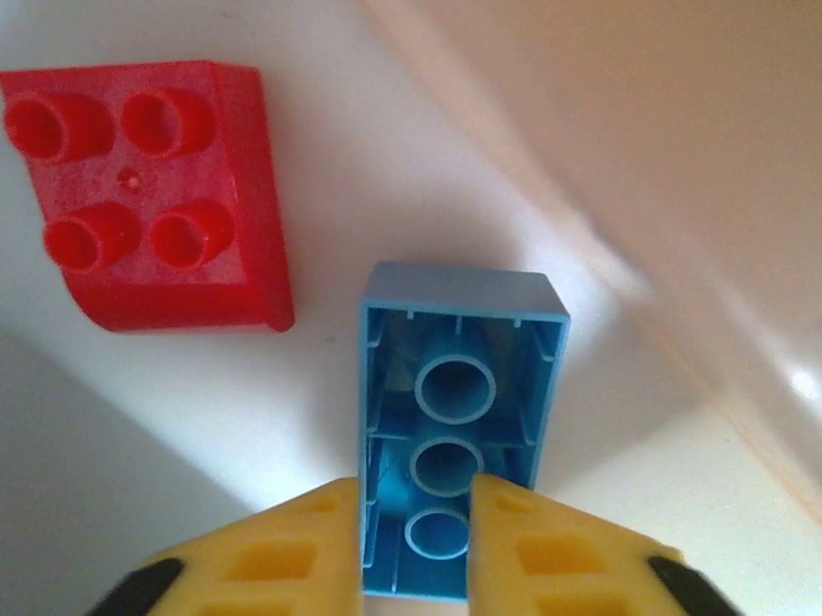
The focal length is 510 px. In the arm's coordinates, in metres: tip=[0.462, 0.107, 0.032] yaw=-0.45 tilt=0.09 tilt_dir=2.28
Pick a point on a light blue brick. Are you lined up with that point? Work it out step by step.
Light blue brick: pixel (456, 334)
Spot straight below the gripper: (414, 504)
Offset right in the image ≈ 0.006 m
Offset up in the image ≈ 0.033 m
Image right, in the arm's axes = (cos(yaw), sin(yaw)) = (cos(-0.45), sin(-0.45)) = (0.900, -0.435)
Image up, in the arm's axes = (-sin(yaw), cos(yaw)) = (0.435, 0.900)
Move = offset right × image right + offset up × image up = 0.006 × (0.900, -0.435) + 0.033 × (0.435, 0.900) = (0.020, 0.027) m
Target = tip + move = (0.462, 0.107) + (0.020, 0.027) = (0.482, 0.134) m
Distance to move = √(0.020² + 0.027²) = 0.034 m
Lined up (within 0.02 m)? 0.034 ≥ 0.02, so no
